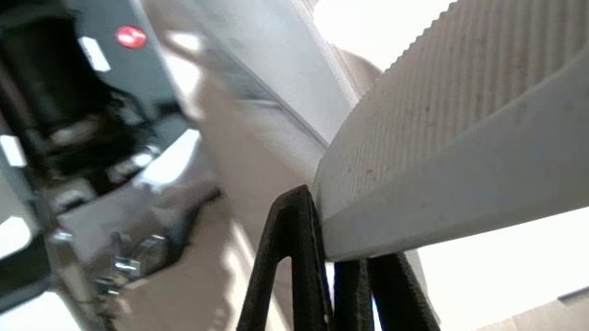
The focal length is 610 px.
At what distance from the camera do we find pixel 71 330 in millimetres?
369

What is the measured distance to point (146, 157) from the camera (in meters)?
0.766

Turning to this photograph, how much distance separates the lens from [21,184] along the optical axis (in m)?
0.377

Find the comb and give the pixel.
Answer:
[561, 76]

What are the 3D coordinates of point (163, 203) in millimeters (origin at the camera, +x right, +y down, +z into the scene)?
(-158, 46, 721)

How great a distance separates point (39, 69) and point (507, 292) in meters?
0.671

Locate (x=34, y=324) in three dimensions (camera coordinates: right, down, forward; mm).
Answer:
(-163, 99, 365)

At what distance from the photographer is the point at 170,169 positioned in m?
0.748

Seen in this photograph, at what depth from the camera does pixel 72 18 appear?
77.7 centimetres

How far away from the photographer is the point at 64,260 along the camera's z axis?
0.394 m

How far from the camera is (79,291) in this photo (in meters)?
0.391

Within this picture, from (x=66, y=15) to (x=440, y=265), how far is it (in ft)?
2.171

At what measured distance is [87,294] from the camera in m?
0.400
